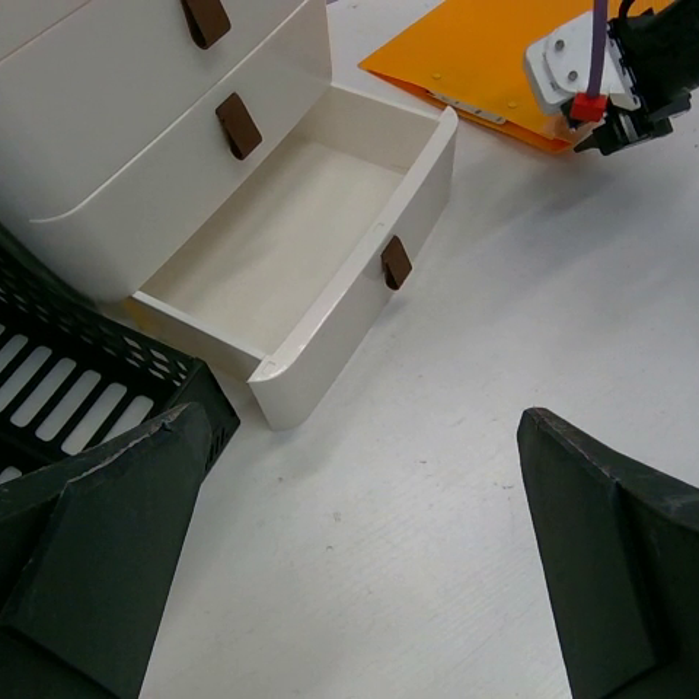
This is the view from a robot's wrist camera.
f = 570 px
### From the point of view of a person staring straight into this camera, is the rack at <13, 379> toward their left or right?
right

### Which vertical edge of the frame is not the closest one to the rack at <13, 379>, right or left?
right

